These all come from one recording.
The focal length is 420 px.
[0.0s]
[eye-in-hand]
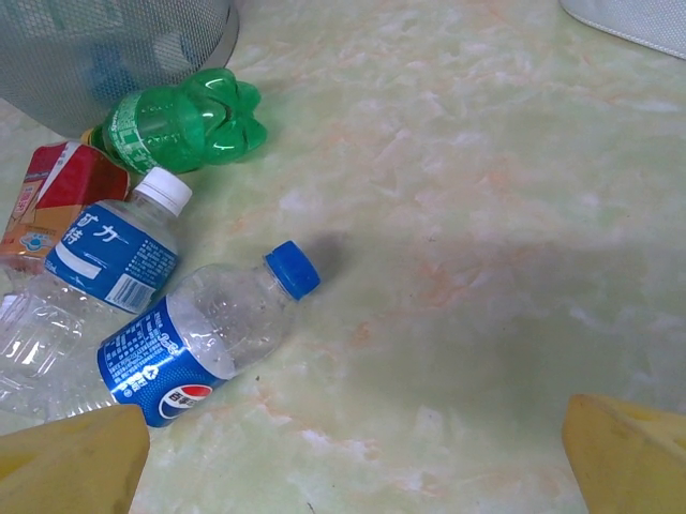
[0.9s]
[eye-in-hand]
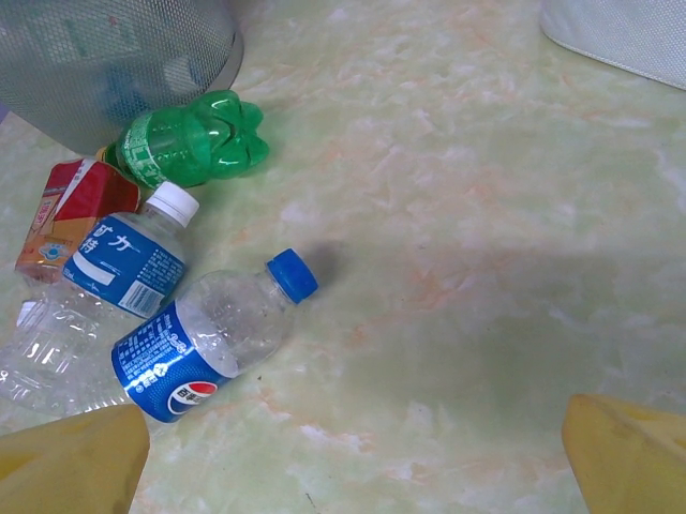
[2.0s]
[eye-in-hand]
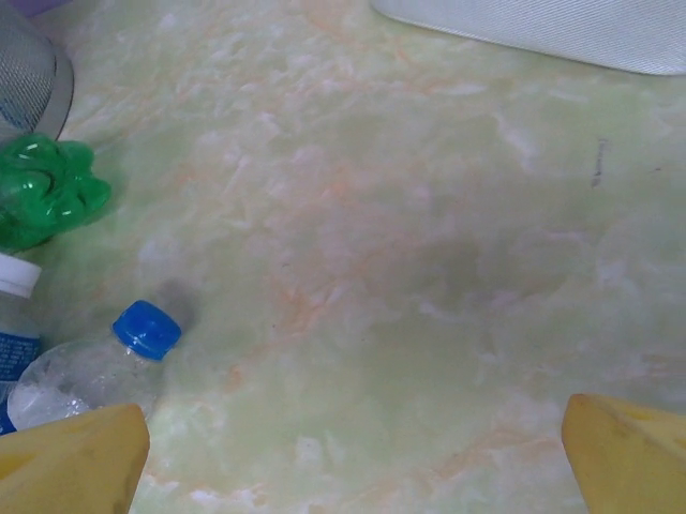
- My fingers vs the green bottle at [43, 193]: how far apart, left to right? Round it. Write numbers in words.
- left by eighteen centimetres
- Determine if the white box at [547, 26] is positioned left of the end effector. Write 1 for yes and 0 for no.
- 0
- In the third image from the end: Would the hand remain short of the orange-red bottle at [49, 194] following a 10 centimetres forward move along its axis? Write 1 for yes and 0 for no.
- 1
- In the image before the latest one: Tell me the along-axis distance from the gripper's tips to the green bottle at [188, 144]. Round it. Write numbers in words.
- twenty-three centimetres
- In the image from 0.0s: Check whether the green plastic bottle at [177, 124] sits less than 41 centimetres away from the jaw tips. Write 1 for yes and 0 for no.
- 1
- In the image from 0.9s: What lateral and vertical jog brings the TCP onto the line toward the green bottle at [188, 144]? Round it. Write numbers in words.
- left by eleven centimetres, then up by two centimetres
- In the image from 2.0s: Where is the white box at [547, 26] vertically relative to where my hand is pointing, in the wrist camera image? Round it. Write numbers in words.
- up by nine centimetres
